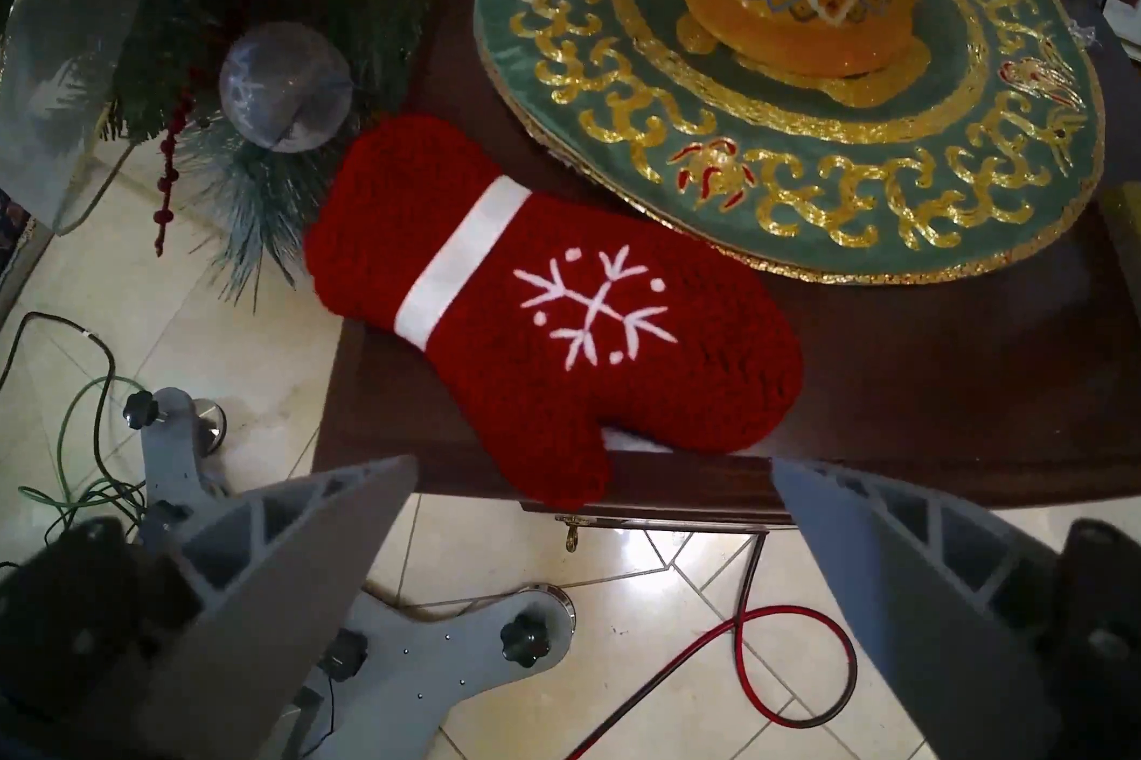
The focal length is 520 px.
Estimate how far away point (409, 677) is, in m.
0.61
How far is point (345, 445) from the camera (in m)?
0.14
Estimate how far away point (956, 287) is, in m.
0.14
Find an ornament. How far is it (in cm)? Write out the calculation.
Pixel: (555, 315)
Edges: (310, 229), (762, 437)
Size in pixels = √((762 − 310)² + (437 − 229)²) = 498 px
True size ≈ 12.1 cm
Distance = focal length × true size / size in pixels = 520 × 12.1 / 498 = 12.6 cm
